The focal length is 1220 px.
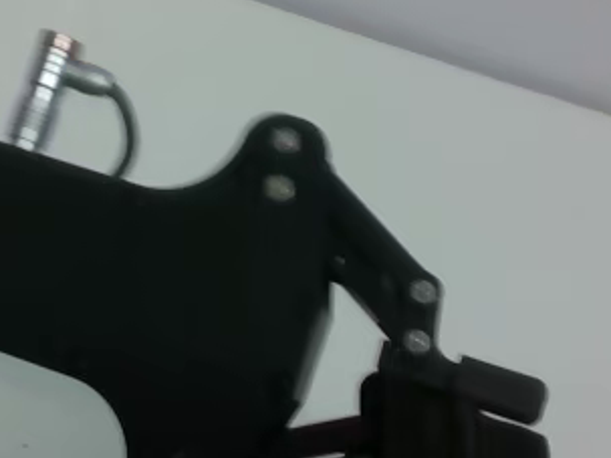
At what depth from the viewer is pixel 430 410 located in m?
0.226

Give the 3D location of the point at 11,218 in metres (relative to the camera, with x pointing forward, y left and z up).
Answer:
(0.236, 0.058, 0.002)

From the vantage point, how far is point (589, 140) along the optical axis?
2.395ft

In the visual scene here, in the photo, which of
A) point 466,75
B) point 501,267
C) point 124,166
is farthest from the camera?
point 466,75

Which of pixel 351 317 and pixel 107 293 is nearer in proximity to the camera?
pixel 107 293

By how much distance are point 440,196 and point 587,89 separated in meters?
0.175

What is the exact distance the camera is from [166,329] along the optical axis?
22.9 centimetres

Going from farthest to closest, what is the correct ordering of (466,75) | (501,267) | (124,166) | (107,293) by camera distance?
(466,75) > (501,267) > (124,166) > (107,293)

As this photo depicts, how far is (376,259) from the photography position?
23.9 cm

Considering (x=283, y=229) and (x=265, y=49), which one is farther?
(x=265, y=49)

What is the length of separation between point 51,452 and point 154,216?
205mm

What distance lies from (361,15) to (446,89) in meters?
0.065

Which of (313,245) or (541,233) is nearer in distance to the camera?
(313,245)

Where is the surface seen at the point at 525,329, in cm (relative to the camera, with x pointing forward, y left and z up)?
(57.4, -10.1, -4.7)

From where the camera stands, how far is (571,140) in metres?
0.722

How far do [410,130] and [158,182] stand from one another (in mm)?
171

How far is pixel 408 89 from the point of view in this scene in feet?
2.271

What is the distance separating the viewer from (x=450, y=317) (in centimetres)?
55.9

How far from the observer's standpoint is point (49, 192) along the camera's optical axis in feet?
0.777

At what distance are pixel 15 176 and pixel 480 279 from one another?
380 mm

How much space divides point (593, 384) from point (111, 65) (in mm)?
272

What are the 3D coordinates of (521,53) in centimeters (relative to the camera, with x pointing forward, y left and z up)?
(73.7, -12.5, 10.2)

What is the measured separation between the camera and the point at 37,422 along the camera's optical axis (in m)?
0.421
